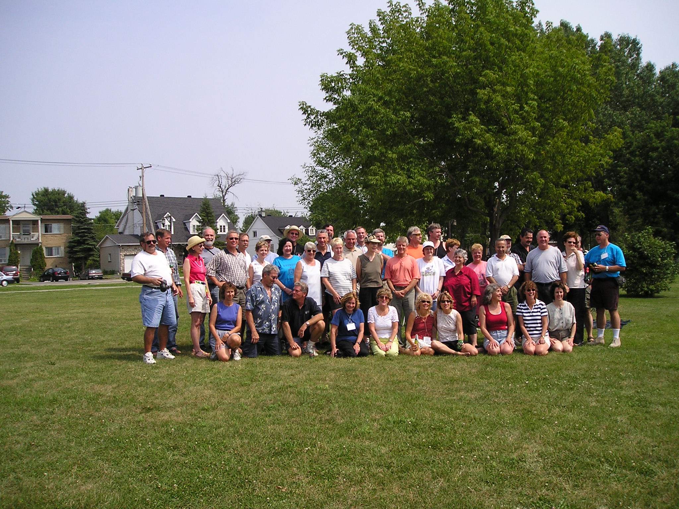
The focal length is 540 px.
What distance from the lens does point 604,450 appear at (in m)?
4.17

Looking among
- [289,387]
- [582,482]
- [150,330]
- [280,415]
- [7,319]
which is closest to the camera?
[582,482]

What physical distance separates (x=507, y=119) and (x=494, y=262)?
10.4 metres

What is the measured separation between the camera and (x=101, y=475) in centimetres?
386

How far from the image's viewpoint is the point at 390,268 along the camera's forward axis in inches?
333

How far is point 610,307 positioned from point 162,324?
6.77 metres

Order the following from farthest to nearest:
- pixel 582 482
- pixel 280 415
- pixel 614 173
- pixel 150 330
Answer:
pixel 614 173, pixel 150 330, pixel 280 415, pixel 582 482

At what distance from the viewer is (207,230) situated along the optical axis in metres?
8.61

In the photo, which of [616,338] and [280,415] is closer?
[280,415]

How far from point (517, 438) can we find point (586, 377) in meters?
2.32

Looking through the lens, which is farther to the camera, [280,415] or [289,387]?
[289,387]

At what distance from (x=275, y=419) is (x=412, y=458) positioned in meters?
1.44

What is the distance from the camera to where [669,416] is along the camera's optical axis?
4.89 metres

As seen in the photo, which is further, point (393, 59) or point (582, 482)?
point (393, 59)

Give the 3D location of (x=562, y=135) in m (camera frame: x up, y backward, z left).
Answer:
(3.82, -17.42, -7.16)

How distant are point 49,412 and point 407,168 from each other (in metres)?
14.1

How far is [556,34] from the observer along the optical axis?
66.5 ft

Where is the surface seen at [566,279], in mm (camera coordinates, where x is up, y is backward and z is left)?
(-390, -8555, -3577)

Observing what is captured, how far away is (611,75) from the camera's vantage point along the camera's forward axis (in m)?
19.9

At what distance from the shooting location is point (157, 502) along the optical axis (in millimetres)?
3480

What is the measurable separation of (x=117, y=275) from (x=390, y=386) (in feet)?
180

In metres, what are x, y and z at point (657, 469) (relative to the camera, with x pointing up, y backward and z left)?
(-1.53, -3.84, -2.26)

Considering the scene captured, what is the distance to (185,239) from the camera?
62062 mm
